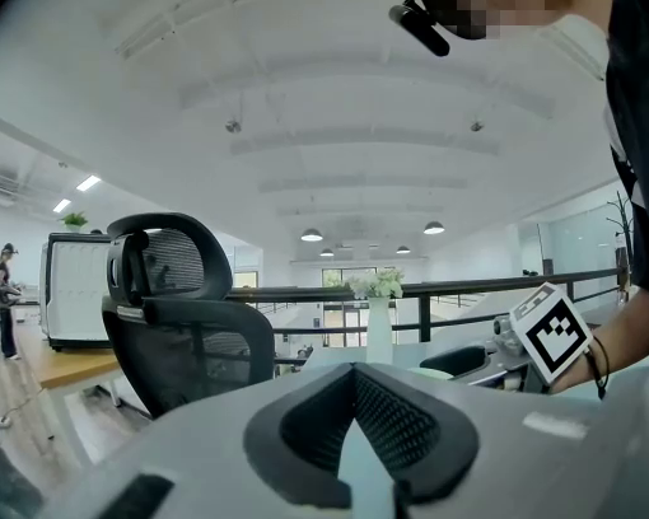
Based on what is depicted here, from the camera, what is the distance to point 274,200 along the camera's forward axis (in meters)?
5.221

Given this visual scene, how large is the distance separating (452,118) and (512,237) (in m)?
2.770

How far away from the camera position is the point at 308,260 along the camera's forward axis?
271.56 inches

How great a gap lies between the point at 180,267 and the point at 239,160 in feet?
14.252

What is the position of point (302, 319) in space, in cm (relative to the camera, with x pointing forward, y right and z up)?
(733.4, -90.0, -235.9)

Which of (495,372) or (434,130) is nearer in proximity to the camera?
(495,372)

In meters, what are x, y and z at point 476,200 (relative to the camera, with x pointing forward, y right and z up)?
(4.005, 3.879, 1.614)

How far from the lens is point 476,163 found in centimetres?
323.1

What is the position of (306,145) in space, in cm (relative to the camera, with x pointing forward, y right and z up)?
(341.9, -38.6, 216.6)

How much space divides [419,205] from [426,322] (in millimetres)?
5076

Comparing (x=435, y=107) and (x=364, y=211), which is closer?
(x=435, y=107)

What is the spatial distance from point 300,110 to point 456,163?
10.853 ft

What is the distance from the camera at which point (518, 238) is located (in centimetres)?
297.9

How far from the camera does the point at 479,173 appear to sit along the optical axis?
352.6 centimetres

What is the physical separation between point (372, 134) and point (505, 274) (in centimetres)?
397.9

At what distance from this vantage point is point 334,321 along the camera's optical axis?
730.3cm

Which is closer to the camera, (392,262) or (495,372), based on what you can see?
(495,372)

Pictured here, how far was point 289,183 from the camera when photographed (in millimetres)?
4738

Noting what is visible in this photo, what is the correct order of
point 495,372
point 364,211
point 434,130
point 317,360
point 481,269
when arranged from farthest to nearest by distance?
1. point 364,211
2. point 481,269
3. point 434,130
4. point 317,360
5. point 495,372

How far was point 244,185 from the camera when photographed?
418.6 centimetres

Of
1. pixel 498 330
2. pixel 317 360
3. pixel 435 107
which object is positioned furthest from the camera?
pixel 435 107

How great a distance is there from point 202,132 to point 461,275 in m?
6.561

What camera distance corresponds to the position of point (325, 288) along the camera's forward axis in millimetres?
1023
